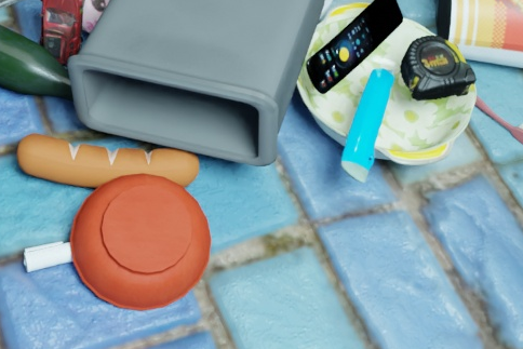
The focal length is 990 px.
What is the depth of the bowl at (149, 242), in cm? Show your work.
Edge pixels: (69, 242), (210, 242)
True span parallel to the image plane ≈ 12.1 cm
Span in pixels = 210 - 69 = 141 px
Distance from the camera = focal length × true span / span in pixels = 990 × 12.1 / 141 = 85.0 cm
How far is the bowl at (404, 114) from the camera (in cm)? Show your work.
Edge pixels: (306, 53), (470, 119)
True span parallel to the image plane ≈ 18.3 cm
Span in pixels = √((470 - 306)² + (119 - 53)²) = 177 px
Distance from the camera = focal length × true span / span in pixels = 990 × 18.3 / 177 = 102.4 cm
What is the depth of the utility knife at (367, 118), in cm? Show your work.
Edge pixels: (382, 68), (354, 178)
True span parallel to the image plane ≈ 10.8 cm
Span in pixels = √((382 - 354)² + (178 - 68)²) = 114 px
Distance from the camera = focal length × true span / span in pixels = 990 × 10.8 / 114 = 93.8 cm
